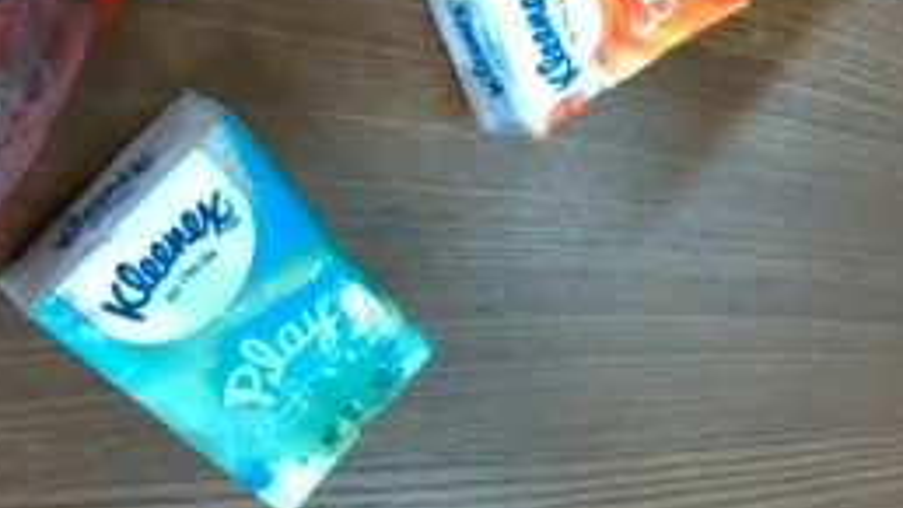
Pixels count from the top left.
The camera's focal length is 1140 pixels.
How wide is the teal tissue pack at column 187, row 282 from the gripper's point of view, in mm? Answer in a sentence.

To grasp the teal tissue pack at column 187, row 282, the gripper must open about 48mm.

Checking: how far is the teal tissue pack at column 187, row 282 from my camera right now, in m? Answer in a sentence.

From the lens, the teal tissue pack at column 187, row 282 is about 0.208m away.

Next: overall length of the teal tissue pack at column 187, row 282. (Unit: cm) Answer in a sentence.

The longest side of the teal tissue pack at column 187, row 282 is approximately 7.2cm.

